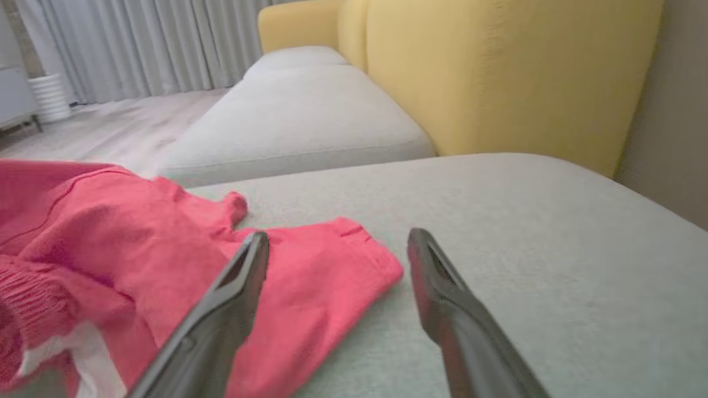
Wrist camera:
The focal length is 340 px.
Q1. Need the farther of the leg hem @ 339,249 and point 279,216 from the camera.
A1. Point 279,216

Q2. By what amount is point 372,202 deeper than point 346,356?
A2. 159 mm

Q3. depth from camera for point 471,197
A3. 360 mm

